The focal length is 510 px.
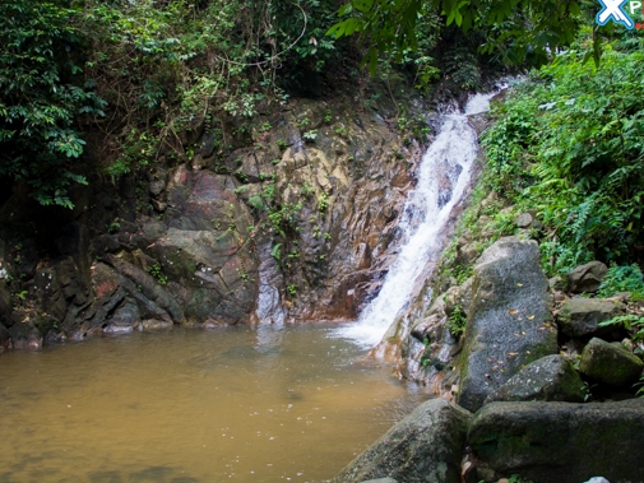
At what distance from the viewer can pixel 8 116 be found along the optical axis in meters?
9.15

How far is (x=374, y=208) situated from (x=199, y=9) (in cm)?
782

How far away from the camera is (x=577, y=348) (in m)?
4.96

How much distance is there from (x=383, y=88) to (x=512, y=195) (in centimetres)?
871

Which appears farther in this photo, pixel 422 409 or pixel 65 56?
pixel 65 56

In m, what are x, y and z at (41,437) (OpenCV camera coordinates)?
(-3.02, 2.11, 5.49)

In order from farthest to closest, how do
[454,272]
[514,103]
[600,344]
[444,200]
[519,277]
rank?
[444,200] > [514,103] > [454,272] > [519,277] > [600,344]

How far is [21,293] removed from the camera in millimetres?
9868

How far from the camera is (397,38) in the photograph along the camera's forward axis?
2.73m

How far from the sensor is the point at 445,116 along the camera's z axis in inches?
613

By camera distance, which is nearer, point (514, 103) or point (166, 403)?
point (166, 403)

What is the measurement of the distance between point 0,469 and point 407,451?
12.6 ft

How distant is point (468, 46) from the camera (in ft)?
58.0

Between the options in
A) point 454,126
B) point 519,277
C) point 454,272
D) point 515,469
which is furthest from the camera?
point 454,126

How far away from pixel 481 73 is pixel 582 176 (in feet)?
42.3

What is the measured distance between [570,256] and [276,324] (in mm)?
7071

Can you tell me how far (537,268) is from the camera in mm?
5975

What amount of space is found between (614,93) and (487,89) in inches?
463

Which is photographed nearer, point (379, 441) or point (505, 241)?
point (379, 441)

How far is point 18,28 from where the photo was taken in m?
9.01

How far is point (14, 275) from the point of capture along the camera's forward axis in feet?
32.6

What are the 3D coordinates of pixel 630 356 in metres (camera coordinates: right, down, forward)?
(2.47, 0.92, 4.08)

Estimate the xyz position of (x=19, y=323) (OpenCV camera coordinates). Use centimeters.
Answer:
(-569, 153, 958)
